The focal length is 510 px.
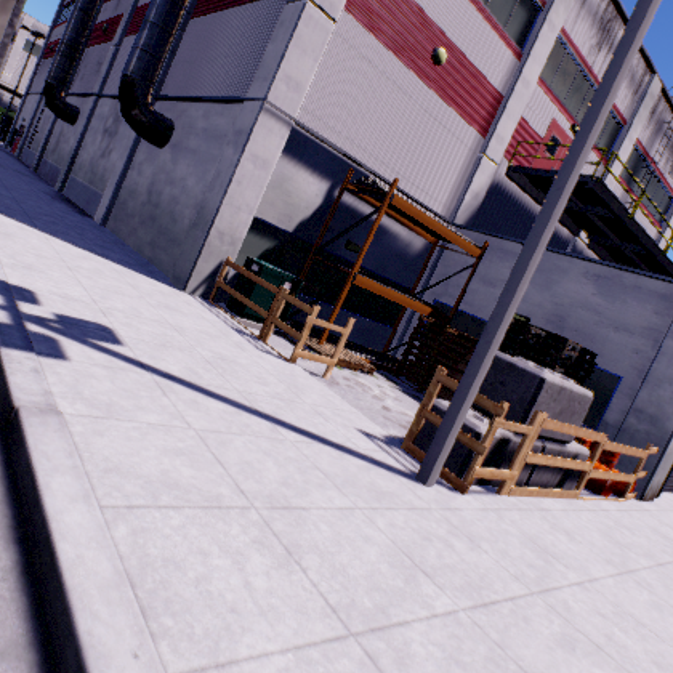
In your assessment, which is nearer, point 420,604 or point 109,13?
point 420,604

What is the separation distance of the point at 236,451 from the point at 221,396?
141 cm

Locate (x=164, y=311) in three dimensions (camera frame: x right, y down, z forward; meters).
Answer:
(-3.18, -0.49, 9.30)

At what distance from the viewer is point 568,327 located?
1394cm

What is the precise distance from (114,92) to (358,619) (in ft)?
79.3

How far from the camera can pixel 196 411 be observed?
218 inches

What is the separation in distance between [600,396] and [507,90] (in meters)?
10.2

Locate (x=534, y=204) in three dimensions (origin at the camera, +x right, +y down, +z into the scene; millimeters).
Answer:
(7617, -5194, 19805)

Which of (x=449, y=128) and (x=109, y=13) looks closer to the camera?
(x=449, y=128)

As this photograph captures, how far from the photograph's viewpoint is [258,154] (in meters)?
11.9

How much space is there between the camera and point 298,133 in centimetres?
1256

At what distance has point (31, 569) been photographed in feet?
9.46

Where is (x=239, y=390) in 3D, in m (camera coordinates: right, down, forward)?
(-1.31, 0.69, 6.88)

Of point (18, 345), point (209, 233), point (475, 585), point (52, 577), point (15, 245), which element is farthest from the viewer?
point (209, 233)

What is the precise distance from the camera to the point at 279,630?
3.05m

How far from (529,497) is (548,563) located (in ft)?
7.67

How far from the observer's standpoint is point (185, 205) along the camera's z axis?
13598 millimetres

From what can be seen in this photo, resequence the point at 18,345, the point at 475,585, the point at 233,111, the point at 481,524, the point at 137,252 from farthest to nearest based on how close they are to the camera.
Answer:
the point at 137,252, the point at 233,111, the point at 481,524, the point at 18,345, the point at 475,585

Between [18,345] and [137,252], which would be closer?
[18,345]

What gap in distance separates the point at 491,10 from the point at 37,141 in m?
29.4

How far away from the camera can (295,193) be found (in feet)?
43.2

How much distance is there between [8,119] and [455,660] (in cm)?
6696

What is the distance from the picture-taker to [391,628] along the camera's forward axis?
3547 millimetres
